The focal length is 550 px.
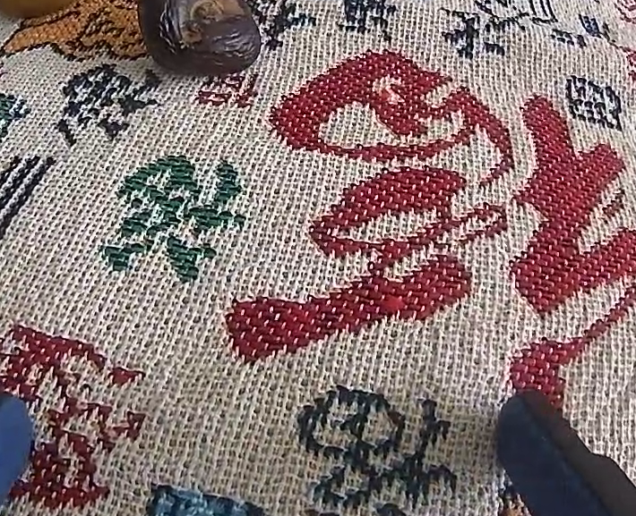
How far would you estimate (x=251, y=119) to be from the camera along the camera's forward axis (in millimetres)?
160

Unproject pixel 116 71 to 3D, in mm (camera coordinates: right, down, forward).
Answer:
(-68, -64, 171)

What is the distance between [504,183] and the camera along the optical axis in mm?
153

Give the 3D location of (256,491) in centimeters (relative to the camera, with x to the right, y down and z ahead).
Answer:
(-1.1, 4.6, 10.2)

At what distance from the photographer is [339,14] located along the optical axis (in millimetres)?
186

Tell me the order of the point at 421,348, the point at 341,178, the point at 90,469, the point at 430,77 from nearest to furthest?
the point at 90,469 < the point at 421,348 < the point at 341,178 < the point at 430,77

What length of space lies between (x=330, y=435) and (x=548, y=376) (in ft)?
0.176

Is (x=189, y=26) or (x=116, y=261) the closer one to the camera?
(x=116, y=261)

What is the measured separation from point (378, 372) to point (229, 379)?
32 millimetres

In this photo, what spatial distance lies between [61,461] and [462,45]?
18.0cm

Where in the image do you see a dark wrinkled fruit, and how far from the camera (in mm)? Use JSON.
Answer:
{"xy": [200, 21], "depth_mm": 155}

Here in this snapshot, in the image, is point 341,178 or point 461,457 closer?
point 461,457

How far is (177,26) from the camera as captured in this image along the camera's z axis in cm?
15.3

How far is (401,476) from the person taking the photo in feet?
0.349

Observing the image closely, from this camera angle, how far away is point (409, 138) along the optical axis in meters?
0.161

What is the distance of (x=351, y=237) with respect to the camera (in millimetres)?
139

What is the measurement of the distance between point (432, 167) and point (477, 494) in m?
0.090

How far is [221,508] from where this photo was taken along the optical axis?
0.326 feet
